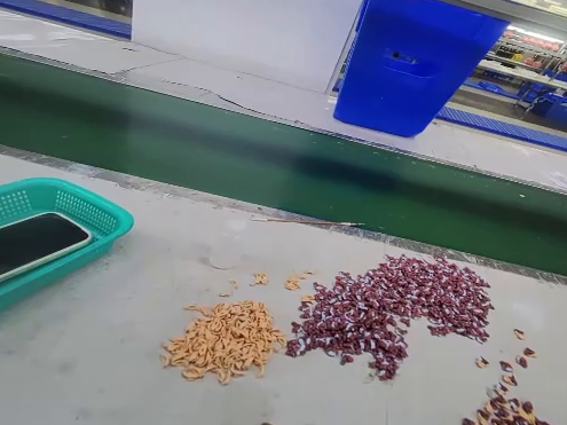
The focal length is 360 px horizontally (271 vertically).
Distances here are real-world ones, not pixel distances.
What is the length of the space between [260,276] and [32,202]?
0.29 meters

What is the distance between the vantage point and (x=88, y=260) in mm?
457

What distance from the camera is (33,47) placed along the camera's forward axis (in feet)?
3.08

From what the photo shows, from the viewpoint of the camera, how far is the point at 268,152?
30.24 inches

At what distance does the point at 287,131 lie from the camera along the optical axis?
84.3 centimetres

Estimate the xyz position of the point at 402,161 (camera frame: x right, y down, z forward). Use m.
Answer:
(0.288, -0.158, 0.834)

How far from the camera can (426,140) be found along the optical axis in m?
0.99

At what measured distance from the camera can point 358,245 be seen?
1.780ft

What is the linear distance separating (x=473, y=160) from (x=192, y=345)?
89.0 centimetres

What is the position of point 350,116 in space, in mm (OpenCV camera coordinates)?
(184, -346, 948)

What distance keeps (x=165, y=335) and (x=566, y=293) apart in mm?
569

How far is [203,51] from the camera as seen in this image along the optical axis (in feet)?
3.85

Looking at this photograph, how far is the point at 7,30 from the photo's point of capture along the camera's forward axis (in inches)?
40.18

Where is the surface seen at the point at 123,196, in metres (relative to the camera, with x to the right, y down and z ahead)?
(-0.213, -0.035, 0.545)

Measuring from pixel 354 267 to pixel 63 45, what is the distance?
42.96 inches

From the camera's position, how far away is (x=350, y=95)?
0.89 meters

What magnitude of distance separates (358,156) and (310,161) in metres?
0.13
